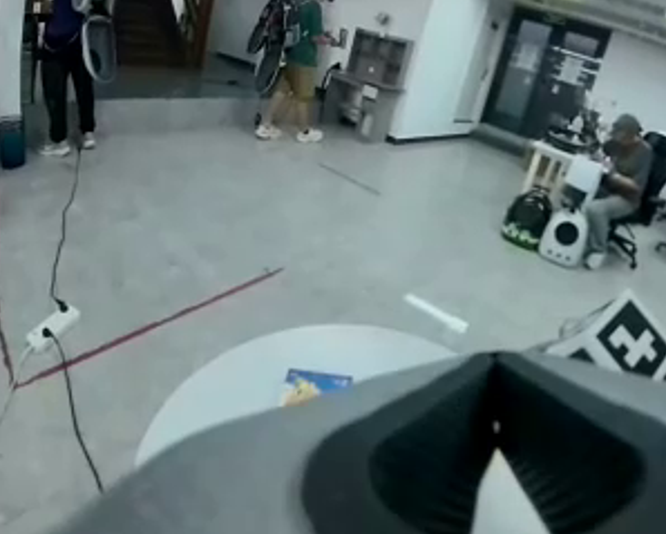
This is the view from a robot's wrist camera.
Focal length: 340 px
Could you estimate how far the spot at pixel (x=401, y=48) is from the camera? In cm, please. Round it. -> About 326 cm.
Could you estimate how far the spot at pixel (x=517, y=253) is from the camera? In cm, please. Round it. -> About 211 cm.
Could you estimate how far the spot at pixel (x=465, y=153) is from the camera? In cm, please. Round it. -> About 406 cm.
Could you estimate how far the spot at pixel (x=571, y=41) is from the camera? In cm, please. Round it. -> About 305 cm.
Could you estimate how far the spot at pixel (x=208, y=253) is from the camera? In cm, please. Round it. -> About 175 cm.
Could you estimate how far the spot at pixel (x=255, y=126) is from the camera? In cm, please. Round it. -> About 341 cm.
